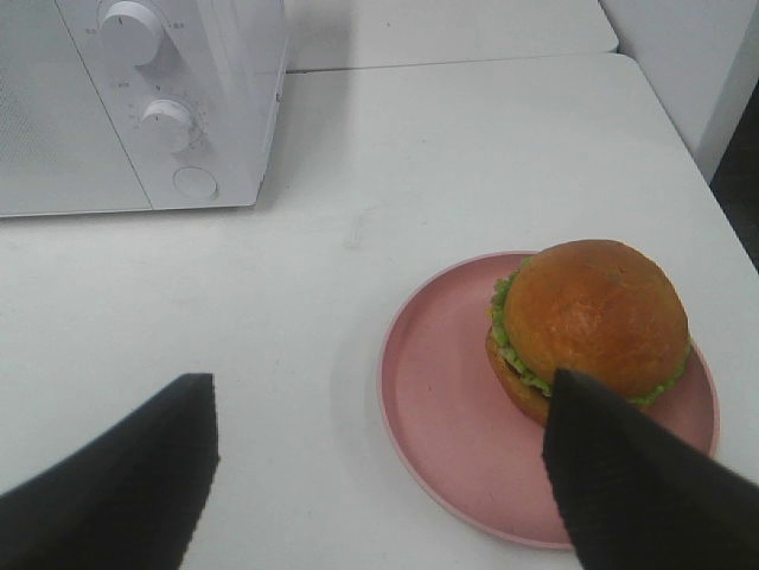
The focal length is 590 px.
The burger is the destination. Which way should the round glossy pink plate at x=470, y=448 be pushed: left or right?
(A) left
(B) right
B
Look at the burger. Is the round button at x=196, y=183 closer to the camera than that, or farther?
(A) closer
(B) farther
B
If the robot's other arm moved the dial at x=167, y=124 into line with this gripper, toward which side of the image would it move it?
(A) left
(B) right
B
